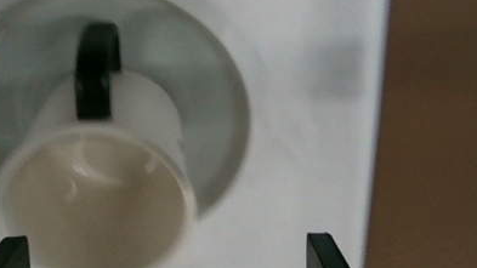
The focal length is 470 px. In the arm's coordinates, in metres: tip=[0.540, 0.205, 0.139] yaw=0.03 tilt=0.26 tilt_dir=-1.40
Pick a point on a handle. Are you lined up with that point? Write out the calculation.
Handle: pixel (97, 68)
Where the gripper would land: (171, 94)
Offset right in the picture: about -0.031 m
Offset up in the picture: about 0.040 m
Picture right, in the arm's axes = (cos(yaw), sin(yaw)) = (cos(0.03), sin(0.03)) = (1.000, 0.030)
Picture up, in the arm's axes = (-sin(yaw), cos(yaw)) = (-0.030, 1.000)
Move = offset right * picture right + offset up * picture up = -0.031 * (1.000, 0.030) + 0.040 * (-0.030, 1.000) = (-0.032, 0.039) m
Target = tip + move = (0.540, 0.205) + (-0.032, 0.039) = (0.508, 0.244) m
Distance to move = sqrt((-0.032)^2 + 0.039^2) = 0.050 m
Lined up (within 0.02 m)? 0.050 >= 0.02, so no
